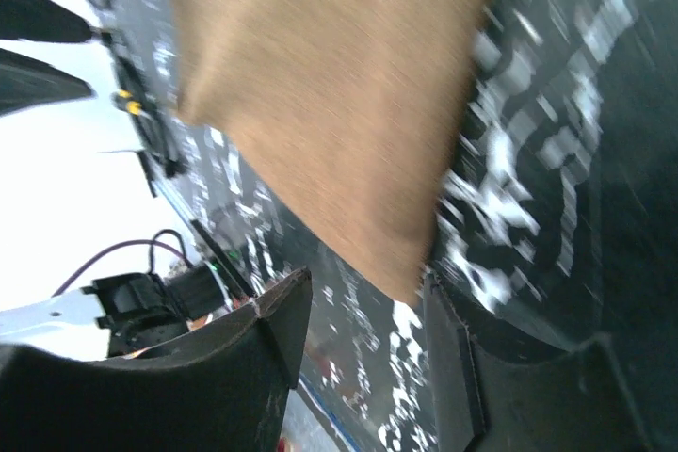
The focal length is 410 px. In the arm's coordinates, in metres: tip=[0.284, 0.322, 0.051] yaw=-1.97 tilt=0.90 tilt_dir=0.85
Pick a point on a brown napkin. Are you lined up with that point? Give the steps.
Brown napkin: at (328, 80)
Spot straight below the gripper: (422, 246)
Gap right in the image: about -0.061 m
Gap up in the image: about 0.052 m
Image right, in the arm's axes = (cos(yaw), sin(yaw)) = (cos(-1.97), sin(-1.97)) = (-0.389, -0.921)
Image up, in the arm's axes = (-sin(yaw), cos(yaw)) = (0.921, -0.389)
Move = gap right * image right + gap up * image up = -0.061 * (-0.389, -0.921) + 0.052 * (0.921, -0.389) = (0.072, 0.036) m
Goal = tip + move = (0.284, 0.322) + (0.072, 0.036) = (0.356, 0.358) m
Length of the move = sqrt(0.072^2 + 0.036^2) = 0.080 m
Lined up (within 0.02 m)? 0.080 >= 0.02, so no
